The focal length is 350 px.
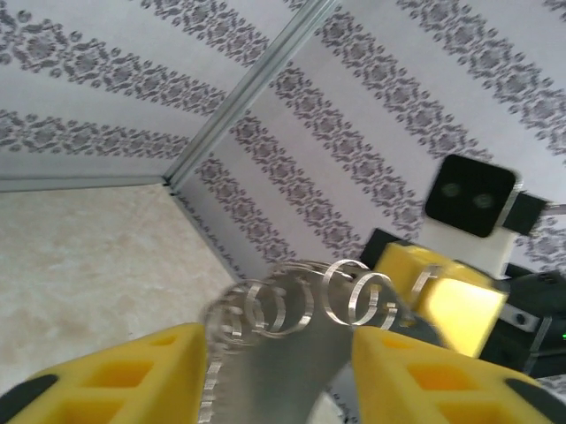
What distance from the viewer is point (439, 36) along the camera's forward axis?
60.5 centimetres

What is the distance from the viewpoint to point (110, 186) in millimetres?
652

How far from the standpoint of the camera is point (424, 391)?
6.1cm

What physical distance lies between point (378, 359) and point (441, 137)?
2.086ft

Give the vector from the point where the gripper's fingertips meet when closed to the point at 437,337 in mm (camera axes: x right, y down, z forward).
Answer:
(59, 11, 34)

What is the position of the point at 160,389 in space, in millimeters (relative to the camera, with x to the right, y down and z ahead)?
(-21, 32, 64)

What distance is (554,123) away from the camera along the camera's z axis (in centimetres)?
55.5

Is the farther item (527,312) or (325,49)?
(325,49)

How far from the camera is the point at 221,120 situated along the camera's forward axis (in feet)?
2.543

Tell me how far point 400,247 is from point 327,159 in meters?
0.570

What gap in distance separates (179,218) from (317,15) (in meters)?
0.488

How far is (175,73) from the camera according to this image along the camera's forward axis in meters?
0.590

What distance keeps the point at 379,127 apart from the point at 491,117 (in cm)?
18.5

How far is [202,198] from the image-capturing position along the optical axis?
839mm

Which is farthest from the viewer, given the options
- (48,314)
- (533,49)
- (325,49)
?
(325,49)

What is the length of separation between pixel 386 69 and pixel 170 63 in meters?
0.388

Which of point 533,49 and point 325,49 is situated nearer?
point 533,49

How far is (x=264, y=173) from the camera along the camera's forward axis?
76.8 cm

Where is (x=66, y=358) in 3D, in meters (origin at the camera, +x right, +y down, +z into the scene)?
(-0.241, 0.164, 0.393)

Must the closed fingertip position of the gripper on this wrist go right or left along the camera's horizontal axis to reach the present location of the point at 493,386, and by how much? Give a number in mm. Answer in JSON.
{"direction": "right", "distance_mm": 38}

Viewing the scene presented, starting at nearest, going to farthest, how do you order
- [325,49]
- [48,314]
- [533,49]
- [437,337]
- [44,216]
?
[437,337]
[48,314]
[44,216]
[533,49]
[325,49]

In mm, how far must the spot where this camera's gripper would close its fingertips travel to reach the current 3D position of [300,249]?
664

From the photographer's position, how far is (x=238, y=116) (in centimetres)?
77.3

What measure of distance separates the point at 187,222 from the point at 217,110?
253 mm

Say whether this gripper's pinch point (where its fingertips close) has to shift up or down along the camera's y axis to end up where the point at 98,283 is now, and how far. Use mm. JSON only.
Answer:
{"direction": "down", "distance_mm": 64}

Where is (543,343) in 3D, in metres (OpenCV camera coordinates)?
(0.176, 0.085, 0.227)

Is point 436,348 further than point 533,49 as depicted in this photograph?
No
